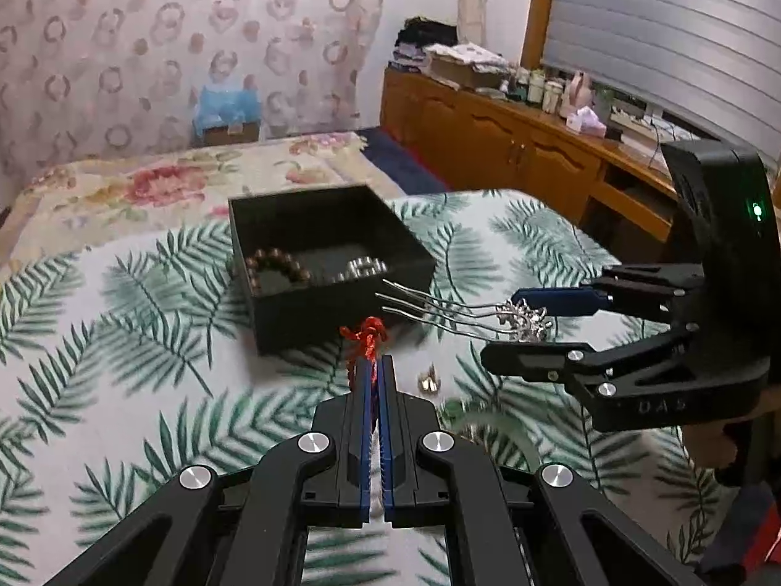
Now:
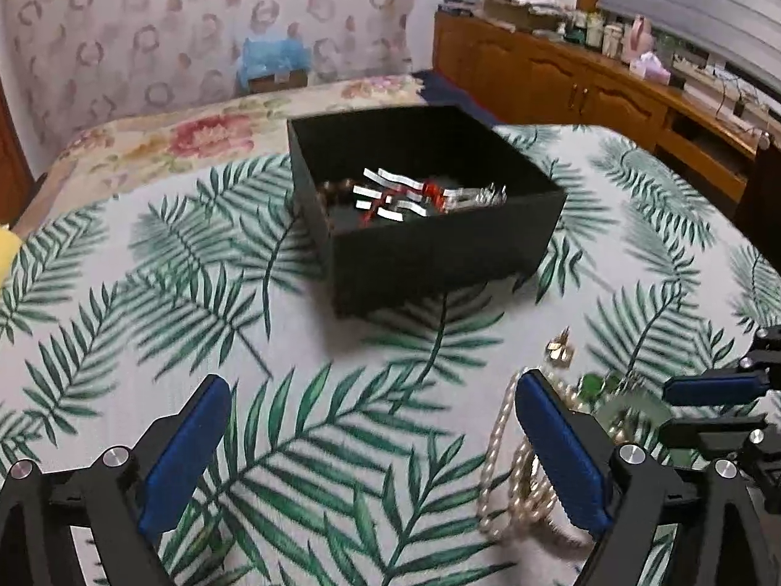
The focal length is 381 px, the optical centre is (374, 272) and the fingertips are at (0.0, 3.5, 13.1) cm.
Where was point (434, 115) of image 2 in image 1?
[348, 196]
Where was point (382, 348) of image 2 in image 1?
[291, 377]
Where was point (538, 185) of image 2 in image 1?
[417, 256]
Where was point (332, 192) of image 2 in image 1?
[264, 259]
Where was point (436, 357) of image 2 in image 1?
[331, 385]
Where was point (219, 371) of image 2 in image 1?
[174, 391]
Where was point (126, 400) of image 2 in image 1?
[103, 411]
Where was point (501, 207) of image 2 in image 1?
[382, 276]
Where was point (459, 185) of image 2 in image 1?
[364, 254]
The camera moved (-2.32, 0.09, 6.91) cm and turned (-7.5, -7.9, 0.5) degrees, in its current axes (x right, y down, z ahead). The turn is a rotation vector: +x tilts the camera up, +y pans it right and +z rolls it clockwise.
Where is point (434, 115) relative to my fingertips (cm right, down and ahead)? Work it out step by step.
In image 1: (348, 196)
Lens distortion: too large to triangulate
Estimated depth ≈ 25.8 cm
Right of the camera ≈ 4.4 cm
Down from the camera ≈ -11.4 cm
From the fingertips = (right, down, depth) − fingertips = (4.4, -11.4, 25.8) − (0.0, 3.5, 13.1) = (4.4, -14.9, 12.7) cm
Would the fingertips close on that exact spot? no
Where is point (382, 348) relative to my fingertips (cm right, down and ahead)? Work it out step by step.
In image 1: (291, 377)
Lens distortion: too large to triangulate
Estimated depth ≈ 17.7 cm
Right of the camera = (x − centre x) × depth ÷ focal length = (382 − 374) × 17.7 ÷ 381 = 0.4 cm
Down from the camera = (y − centre y) × depth ÷ focal length = (348 − 272) × 17.7 ÷ 381 = 3.5 cm
From the fingertips = (right, down, depth) − fingertips = (0.4, 3.5, 17.7) − (0.0, 3.5, 13.1) = (0.4, 0.0, 4.6) cm
Would the fingertips close on that exact spot? no
